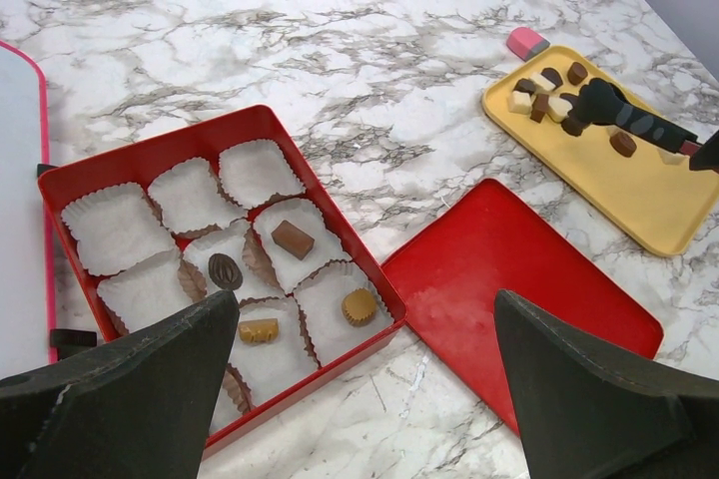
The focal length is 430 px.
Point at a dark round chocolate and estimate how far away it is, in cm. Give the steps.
Location: (224, 271)
Endpoints: (212, 255), (235, 289)
Apparent size = √((235 - 212)² + (289 - 255)²) = 41 px
Actual size ≈ 3.6 cm
Depth = focal length × actual size / apparent size = 430 × 3.6 / 41 = 37.8 cm
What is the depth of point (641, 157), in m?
0.58
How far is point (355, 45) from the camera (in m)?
0.57
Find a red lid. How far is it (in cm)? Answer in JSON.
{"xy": [488, 249], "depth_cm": 45.5}
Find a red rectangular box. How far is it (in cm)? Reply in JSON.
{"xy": [142, 160], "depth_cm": 37.9}
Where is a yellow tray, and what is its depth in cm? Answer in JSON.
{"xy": [656, 197], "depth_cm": 54.5}
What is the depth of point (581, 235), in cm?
49.4
